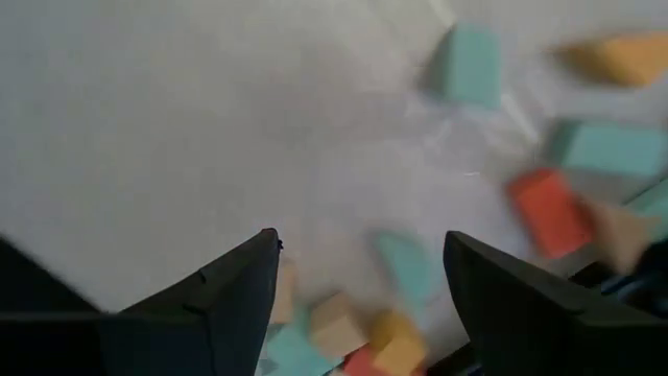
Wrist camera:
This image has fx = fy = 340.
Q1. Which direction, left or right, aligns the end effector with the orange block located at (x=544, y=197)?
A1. Right.

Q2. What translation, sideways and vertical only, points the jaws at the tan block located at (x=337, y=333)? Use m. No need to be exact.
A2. Left: 0.01 metres and down: 0.13 metres.

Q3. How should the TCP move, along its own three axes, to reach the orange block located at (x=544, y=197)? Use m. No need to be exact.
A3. Right: 0.13 metres, down: 0.03 metres and forward: 0.11 metres.

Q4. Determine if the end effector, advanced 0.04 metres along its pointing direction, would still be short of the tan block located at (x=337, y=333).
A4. Yes.

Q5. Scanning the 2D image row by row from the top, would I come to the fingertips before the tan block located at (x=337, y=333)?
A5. Yes.

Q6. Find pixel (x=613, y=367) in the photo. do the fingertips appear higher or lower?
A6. Higher.

